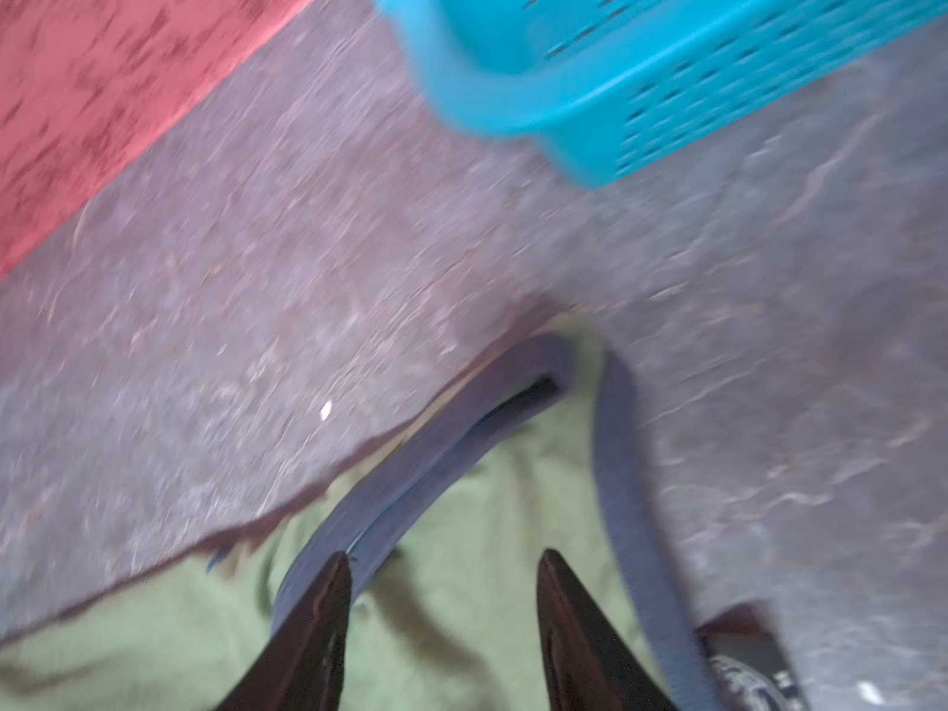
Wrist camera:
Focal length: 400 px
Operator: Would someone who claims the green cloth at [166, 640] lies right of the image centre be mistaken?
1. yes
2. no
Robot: 1. yes
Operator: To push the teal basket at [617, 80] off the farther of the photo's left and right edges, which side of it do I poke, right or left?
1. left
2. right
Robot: 2. right
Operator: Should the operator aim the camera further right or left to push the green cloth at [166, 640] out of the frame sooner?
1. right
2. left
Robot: 1. right
